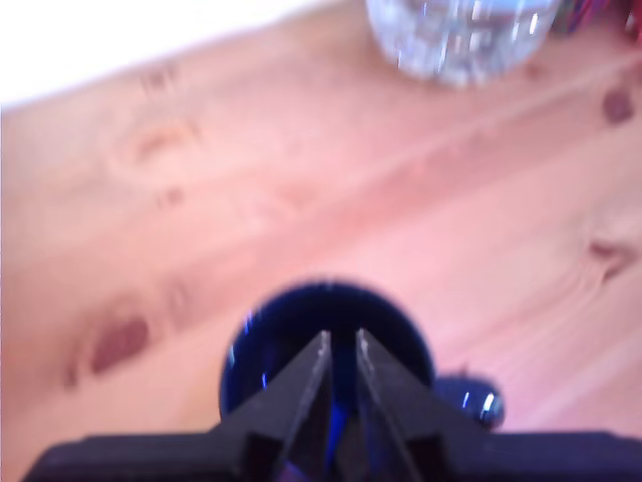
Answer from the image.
the depth at the point at <337, 188>?
=> 322 mm.
I need to know if the point at <65, 271> is closer than 600 mm to the camera. Reply YES or NO.
=> YES.
How far is the point at <134, 254> from me, looking through this camera?
=> 293 mm.
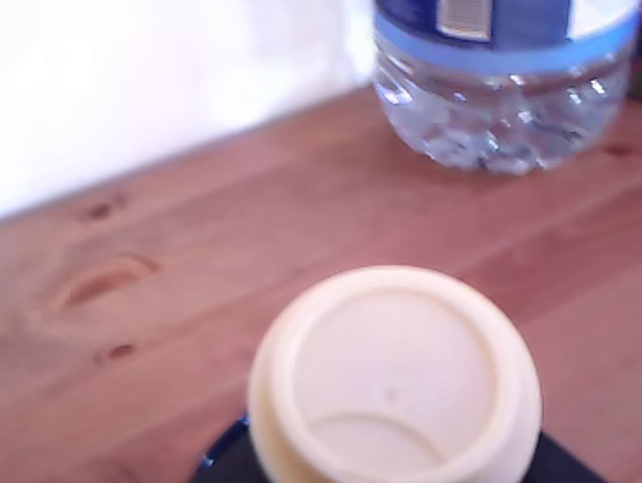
the depth at the point at <390, 162>?
=> 484 mm.
I need to know if the point at <620, 324> is closer than 690 mm to the camera. Reply YES or NO.
=> YES.
How far is the point at <369, 371> from me, looking through this camera?
=> 100 mm.
